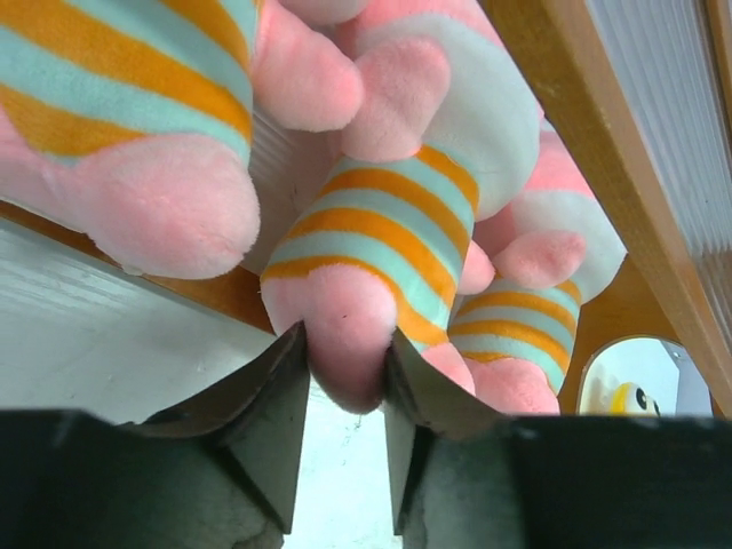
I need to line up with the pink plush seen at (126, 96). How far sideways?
4.4 cm to the left

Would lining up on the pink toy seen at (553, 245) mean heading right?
yes

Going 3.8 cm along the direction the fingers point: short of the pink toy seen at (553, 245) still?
yes

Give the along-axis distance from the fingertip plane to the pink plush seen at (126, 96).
0.5 cm

